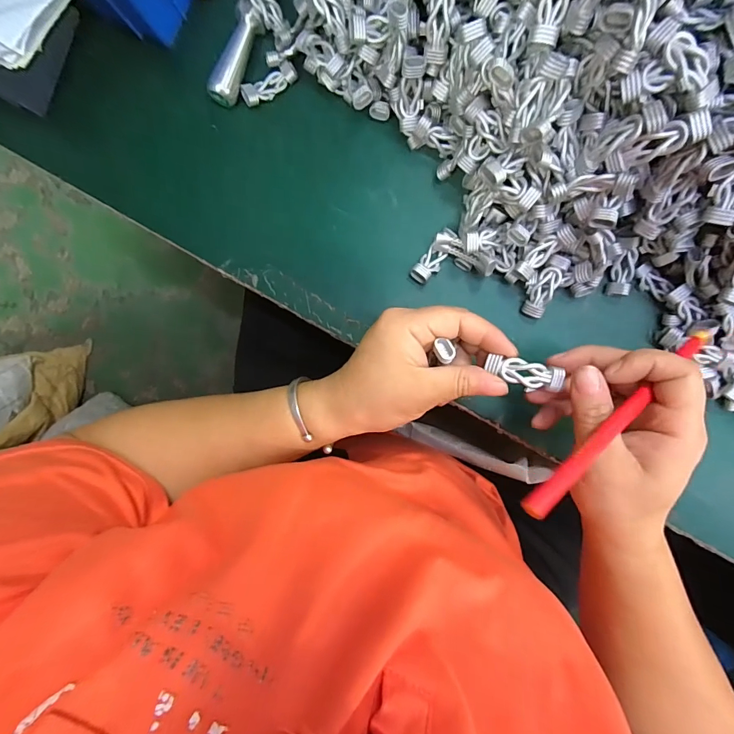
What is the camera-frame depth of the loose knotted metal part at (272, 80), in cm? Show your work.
Opposite edges: (242, 100), (296, 70)
True span parallel to the image plane: about 4.7 cm
Span in the image = sqrt((296 - 242)^2 + (100 - 70)^2) = 62 px
Focal length: about 390 px
Depth = focal length * true span / span in the image = 390 * 4.7 / 62 = 29.6 cm
